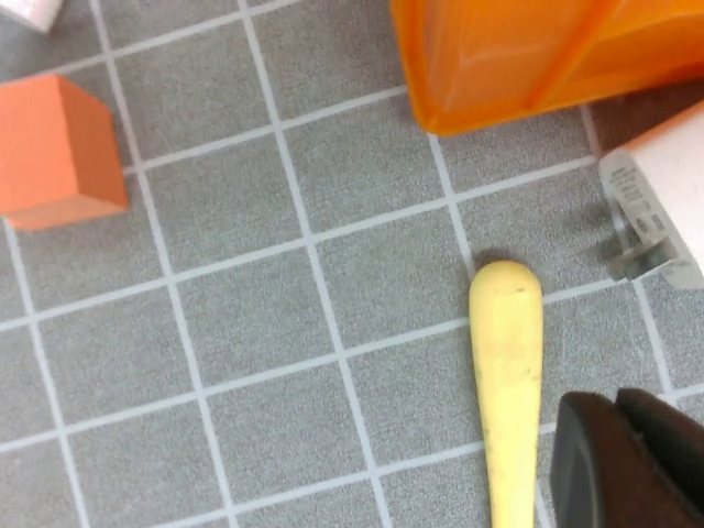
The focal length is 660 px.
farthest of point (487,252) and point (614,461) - Point (487,252).
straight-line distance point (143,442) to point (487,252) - 0.13 metres.
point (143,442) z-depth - 0.22 metres.
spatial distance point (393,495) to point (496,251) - 0.09 metres.
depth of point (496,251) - 0.21 metres.
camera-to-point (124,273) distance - 0.23 metres.
